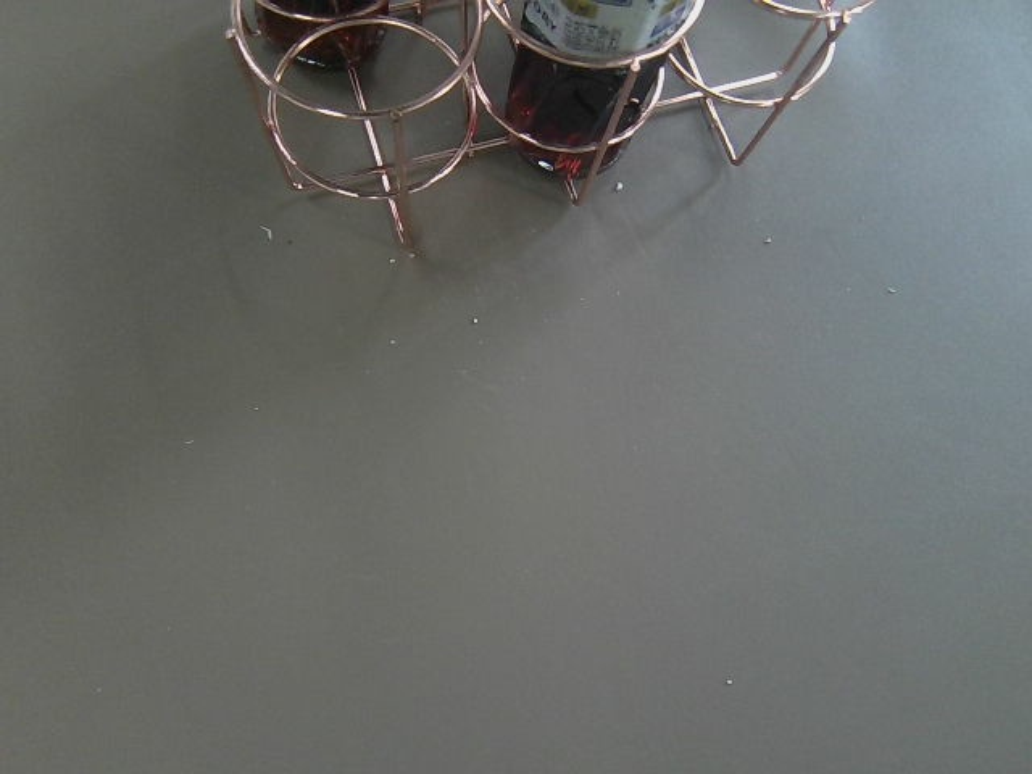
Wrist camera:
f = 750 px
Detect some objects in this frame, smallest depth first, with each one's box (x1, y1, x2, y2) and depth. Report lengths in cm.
dark glass bottle: [505, 0, 664, 179]; 32.0 cm
dark glass bottle: [255, 0, 389, 69]; 36.4 cm
copper wire rack: [226, 0, 877, 256]; 40.6 cm

